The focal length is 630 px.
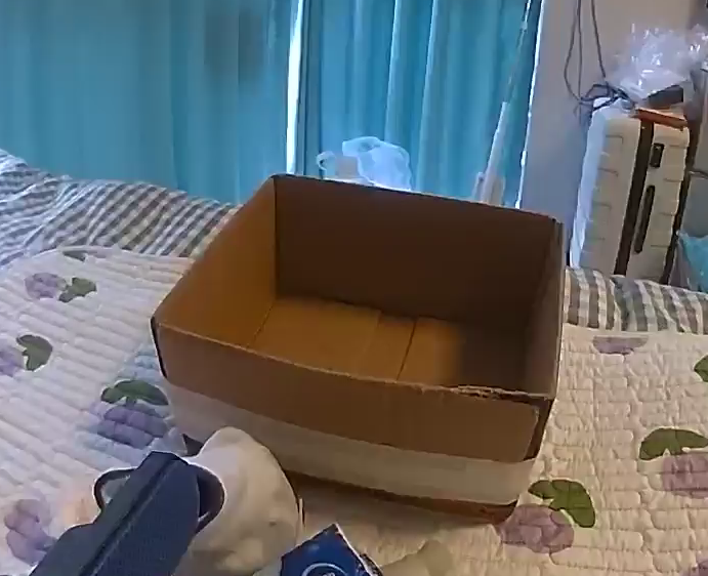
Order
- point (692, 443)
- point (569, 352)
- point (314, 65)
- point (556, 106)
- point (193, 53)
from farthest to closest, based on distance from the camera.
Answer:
point (314, 65) → point (556, 106) → point (193, 53) → point (569, 352) → point (692, 443)

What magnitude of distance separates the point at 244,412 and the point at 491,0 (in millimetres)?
2092

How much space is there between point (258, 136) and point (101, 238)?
1.65 meters

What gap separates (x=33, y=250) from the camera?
593 mm

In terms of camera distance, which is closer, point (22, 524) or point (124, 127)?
point (22, 524)

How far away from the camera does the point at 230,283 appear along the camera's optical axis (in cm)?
42.0

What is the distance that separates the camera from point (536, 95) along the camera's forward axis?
2.06 meters

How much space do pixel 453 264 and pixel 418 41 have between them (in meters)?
1.93

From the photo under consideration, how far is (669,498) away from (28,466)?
41.0cm

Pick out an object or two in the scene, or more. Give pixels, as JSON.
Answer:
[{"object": "dark cuff", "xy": [209, 488]}]

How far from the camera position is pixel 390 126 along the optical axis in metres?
2.33

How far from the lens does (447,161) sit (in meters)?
2.33

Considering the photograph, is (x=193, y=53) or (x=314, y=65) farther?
(x=314, y=65)

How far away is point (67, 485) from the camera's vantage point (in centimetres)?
35.7

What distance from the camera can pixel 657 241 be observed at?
1.71 meters

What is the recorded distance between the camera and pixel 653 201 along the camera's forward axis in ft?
5.47

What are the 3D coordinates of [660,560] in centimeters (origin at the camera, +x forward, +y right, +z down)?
(31.4, 17.3, 16.2)

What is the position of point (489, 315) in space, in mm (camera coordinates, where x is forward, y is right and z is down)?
(482, 104, 21)
